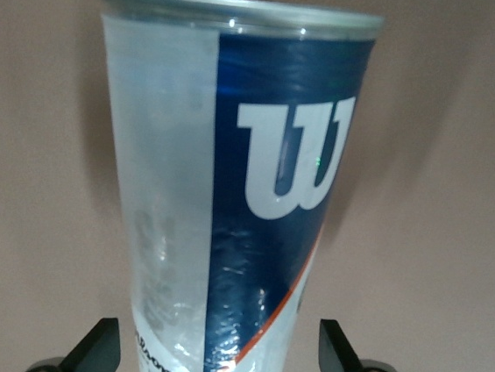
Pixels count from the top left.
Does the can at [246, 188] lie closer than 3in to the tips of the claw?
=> Nope.
